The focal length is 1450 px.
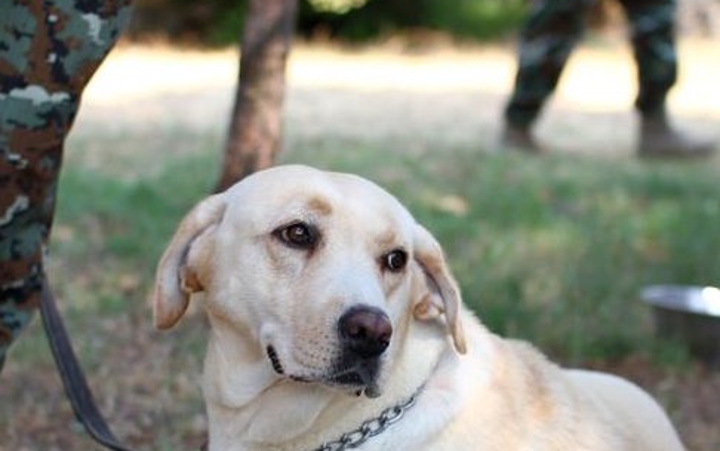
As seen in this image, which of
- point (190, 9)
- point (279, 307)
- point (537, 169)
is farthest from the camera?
point (190, 9)

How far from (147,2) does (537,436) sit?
14.0 metres

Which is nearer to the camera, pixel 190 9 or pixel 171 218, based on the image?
pixel 171 218

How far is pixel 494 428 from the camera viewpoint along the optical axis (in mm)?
2705

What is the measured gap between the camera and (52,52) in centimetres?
279

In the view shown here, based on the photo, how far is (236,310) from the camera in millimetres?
2615

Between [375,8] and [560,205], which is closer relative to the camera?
[560,205]

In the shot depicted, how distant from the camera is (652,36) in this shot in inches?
336

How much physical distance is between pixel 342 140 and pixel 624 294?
10.6 feet

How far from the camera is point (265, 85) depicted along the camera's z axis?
5.25 meters

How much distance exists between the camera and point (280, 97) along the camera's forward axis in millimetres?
5280

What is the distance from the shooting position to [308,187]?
261cm

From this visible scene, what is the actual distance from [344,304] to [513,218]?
4049 millimetres

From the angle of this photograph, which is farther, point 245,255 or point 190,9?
point 190,9

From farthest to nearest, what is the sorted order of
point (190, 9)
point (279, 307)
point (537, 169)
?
point (190, 9)
point (537, 169)
point (279, 307)

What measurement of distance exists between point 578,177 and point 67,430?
13.8 ft

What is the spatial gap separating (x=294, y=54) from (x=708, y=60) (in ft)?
14.7

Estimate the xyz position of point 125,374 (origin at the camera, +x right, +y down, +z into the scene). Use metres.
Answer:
(-0.72, 0.45, 4.39)

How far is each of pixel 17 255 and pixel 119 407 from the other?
1.34m

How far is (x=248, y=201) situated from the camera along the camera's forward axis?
2.64 m

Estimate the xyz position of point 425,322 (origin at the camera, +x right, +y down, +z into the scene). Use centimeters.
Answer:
(13, 18, 274)

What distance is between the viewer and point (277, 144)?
5267mm

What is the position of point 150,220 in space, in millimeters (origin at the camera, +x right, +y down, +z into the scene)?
(-862, -21, 5951)
